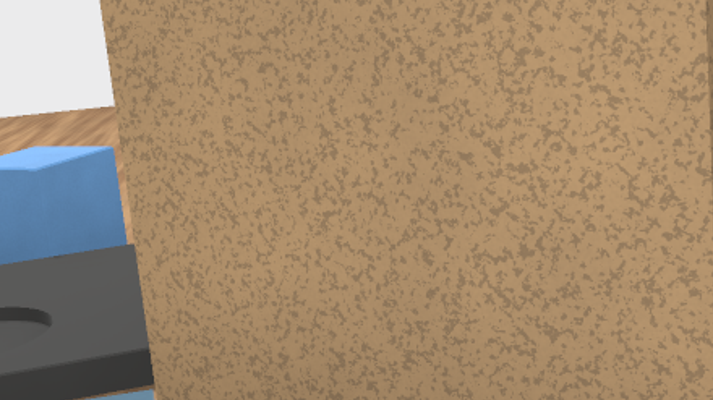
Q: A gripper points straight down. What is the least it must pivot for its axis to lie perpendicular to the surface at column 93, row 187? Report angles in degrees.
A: 90
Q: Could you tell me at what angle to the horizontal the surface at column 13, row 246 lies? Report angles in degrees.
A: 90
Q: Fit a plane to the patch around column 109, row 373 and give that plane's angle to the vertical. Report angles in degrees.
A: 0
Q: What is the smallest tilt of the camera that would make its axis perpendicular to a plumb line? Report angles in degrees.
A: 12
